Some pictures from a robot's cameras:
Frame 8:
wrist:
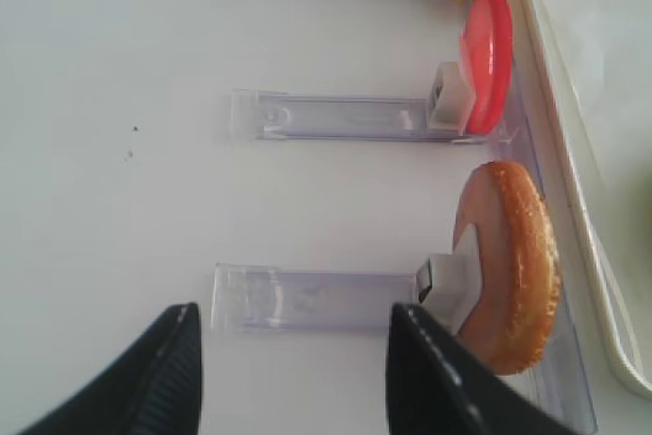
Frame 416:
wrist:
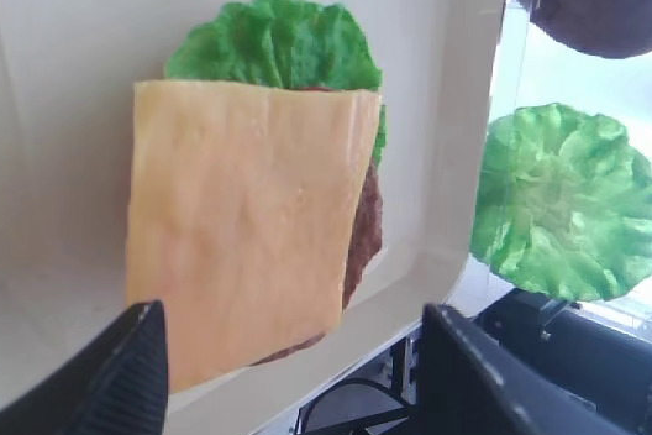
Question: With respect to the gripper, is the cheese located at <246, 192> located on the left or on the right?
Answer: left

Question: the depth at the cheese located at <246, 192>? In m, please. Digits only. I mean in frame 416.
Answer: 0.16

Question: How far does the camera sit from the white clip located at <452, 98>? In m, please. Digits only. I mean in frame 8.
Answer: 0.36

